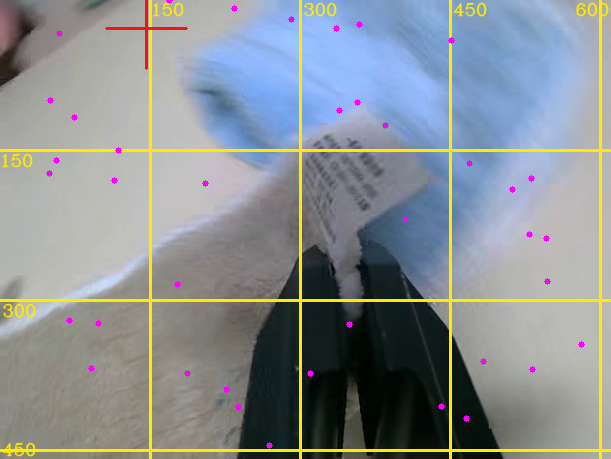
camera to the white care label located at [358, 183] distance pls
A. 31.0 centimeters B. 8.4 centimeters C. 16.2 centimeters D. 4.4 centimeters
B

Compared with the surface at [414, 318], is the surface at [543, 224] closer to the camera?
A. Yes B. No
B

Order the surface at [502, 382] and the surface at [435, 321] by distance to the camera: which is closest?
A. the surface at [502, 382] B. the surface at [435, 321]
B

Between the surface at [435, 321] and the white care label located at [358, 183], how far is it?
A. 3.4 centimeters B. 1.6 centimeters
A

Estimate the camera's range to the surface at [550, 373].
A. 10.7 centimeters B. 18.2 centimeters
A

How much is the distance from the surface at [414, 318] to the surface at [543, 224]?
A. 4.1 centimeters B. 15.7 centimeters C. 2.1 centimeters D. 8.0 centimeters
D

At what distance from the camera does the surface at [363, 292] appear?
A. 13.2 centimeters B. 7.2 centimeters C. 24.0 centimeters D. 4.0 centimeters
B

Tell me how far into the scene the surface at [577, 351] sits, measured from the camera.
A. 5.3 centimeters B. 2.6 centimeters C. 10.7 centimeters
C

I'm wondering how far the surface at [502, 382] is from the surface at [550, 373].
1.3 centimeters

